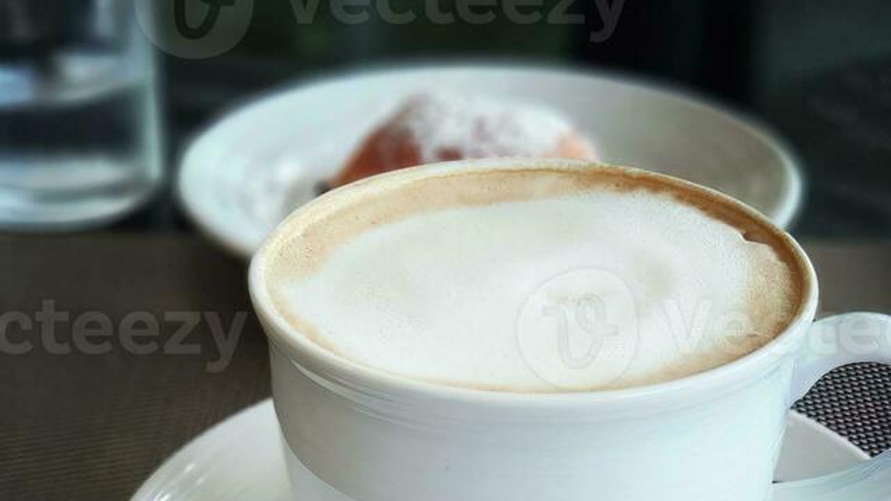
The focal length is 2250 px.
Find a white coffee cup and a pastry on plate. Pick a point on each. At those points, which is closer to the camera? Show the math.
White coffee cup: pixel (572, 490), depth ≈ 36.6 cm
Pastry on plate: pixel (461, 135), depth ≈ 62.7 cm
Compare the depths: 36.6 < 62.7
Answer: white coffee cup
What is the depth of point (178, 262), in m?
0.60
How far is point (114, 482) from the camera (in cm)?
48.0
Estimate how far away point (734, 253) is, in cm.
40.9
